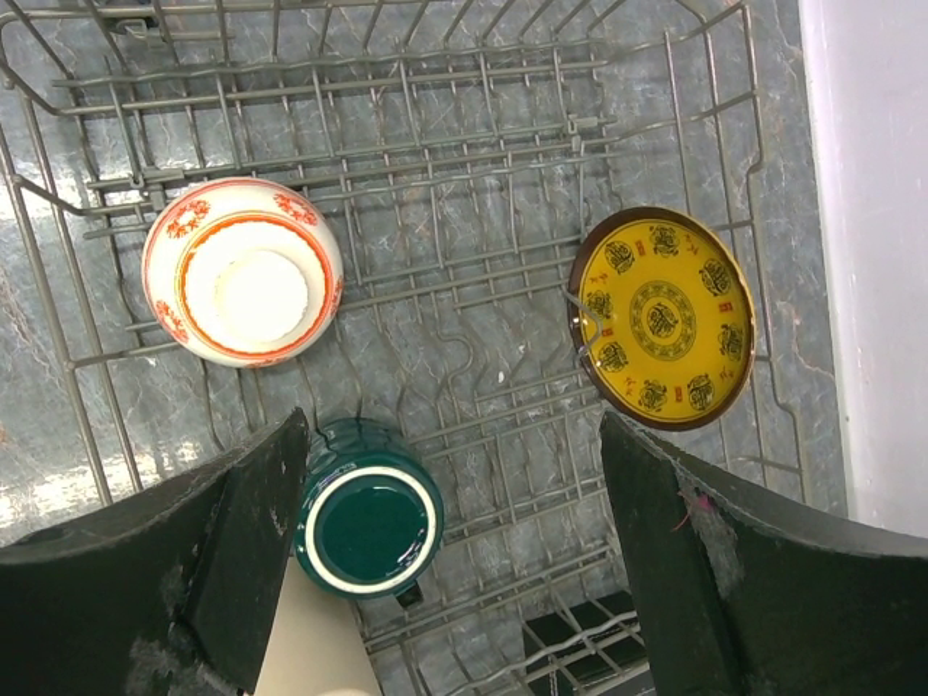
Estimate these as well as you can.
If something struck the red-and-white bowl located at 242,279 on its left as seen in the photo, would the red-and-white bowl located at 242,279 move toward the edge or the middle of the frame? the middle
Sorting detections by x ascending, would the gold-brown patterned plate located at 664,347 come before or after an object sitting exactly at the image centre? after
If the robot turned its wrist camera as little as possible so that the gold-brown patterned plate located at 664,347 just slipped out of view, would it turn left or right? left
